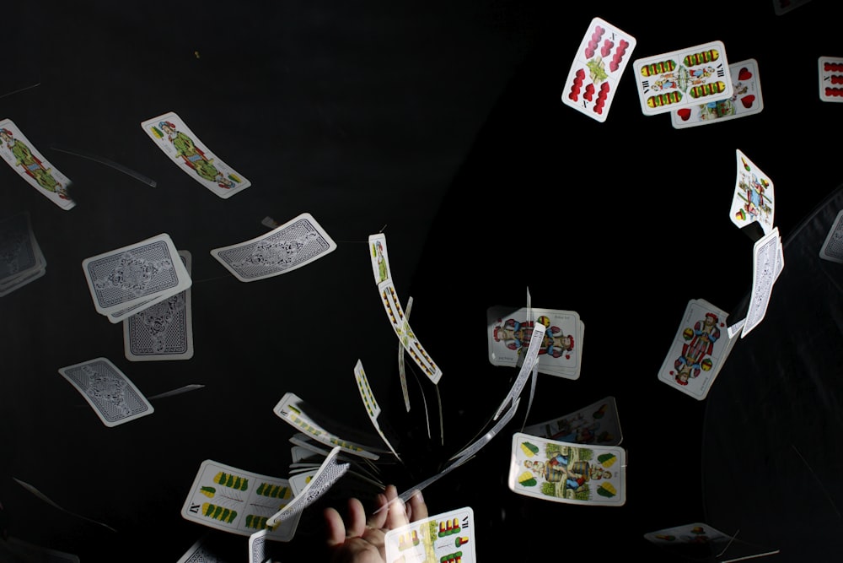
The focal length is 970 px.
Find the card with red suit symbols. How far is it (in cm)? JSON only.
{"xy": [598, 69], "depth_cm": 92.9}
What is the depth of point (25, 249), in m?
0.848
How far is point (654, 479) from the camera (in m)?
1.024
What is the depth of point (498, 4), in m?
0.884
